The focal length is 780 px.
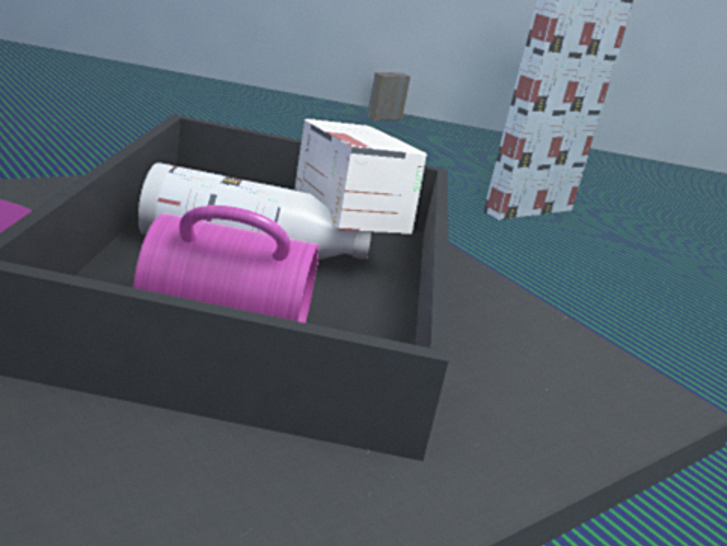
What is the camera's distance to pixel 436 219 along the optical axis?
2.263 feet

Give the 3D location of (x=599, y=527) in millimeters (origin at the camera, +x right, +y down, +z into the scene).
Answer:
(446, 479, 1490)

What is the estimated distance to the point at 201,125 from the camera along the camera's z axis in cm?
83.0

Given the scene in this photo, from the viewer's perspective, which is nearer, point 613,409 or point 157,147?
point 613,409

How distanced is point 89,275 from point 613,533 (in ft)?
3.912

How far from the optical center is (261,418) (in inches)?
19.76

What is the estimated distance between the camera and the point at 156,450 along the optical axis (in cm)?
47.0

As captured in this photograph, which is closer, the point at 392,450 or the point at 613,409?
the point at 392,450

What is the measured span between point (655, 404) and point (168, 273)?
385mm

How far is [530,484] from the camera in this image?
1.643ft

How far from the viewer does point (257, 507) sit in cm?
44.2

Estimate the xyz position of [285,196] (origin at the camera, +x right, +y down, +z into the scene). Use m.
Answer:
(-0.069, -0.067, 0.692)

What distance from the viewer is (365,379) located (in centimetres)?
48.3

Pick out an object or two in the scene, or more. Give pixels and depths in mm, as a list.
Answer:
- box [361,177]: 672 mm
- mug [228,261]: 542 mm

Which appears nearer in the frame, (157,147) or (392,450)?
(392,450)

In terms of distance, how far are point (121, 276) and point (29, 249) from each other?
0.110 m

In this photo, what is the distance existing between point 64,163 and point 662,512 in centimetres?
214.2

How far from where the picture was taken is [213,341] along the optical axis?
18.98 inches
